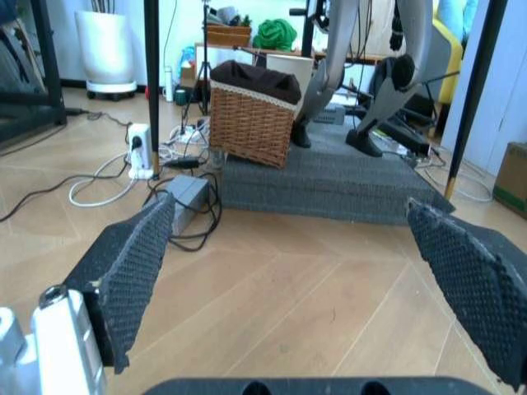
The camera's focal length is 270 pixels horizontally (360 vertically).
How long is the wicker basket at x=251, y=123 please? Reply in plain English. End to end, the wicker basket at x=251, y=123 spans about 11.2 inches.
